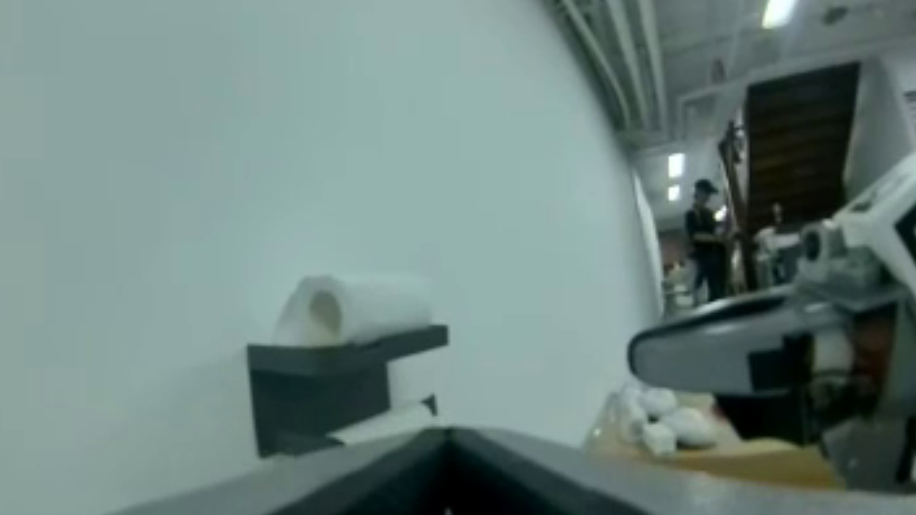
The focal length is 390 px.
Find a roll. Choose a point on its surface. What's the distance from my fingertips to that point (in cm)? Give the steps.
Where the fingertips would meet: pixel (452, 417), depth ~ 11.0 cm
Roll: pixel (334, 308), depth ~ 28.7 cm
Forward = object depth - fingertip depth = 28.7 - 11.0 = 17.7 cm
Right of the fingertips ~ -7.6 cm
Down from the fingertips ~ 0.0 cm
Distance = sqrt(forward**2 + right**2 + down**2) = sqrt(17.7**2 + (-7.6)**2 + 0.0**2) = 19.3 cm
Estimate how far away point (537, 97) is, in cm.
122.9
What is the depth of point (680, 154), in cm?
433.3
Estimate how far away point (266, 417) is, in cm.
28.3
